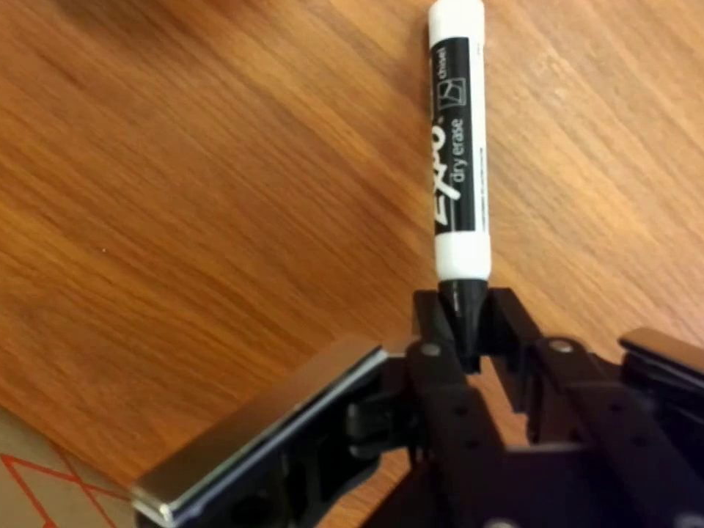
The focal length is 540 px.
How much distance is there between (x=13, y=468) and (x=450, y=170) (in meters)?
0.19

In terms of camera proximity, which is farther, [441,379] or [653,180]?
[653,180]

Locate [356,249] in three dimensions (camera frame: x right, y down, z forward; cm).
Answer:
(0.2, -0.6, 21.1)

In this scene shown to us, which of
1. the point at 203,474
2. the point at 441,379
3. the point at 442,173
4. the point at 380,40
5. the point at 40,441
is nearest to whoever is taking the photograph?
the point at 203,474

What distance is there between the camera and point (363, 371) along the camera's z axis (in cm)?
12.1

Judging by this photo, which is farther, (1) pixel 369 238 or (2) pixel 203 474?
(1) pixel 369 238

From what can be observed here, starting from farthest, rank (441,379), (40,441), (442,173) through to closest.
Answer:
1. (40,441)
2. (442,173)
3. (441,379)

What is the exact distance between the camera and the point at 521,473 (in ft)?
0.28

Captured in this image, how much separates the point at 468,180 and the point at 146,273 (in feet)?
0.41

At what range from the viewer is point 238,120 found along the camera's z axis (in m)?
0.20

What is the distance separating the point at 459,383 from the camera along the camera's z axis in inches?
4.30

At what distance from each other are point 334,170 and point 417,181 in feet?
0.10

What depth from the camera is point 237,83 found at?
0.645 ft

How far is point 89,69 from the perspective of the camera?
19.4cm

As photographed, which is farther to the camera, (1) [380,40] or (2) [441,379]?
(1) [380,40]

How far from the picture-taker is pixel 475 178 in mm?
168

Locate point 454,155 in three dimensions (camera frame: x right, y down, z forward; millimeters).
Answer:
(32, -34, 168)

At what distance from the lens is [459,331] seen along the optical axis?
162 millimetres

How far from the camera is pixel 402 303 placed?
216 mm

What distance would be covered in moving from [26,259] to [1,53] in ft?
0.24

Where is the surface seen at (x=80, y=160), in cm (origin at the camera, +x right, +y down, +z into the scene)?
(-9.8, -3.7, 20.1)

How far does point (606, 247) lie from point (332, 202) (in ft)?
0.37

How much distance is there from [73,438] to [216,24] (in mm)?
171
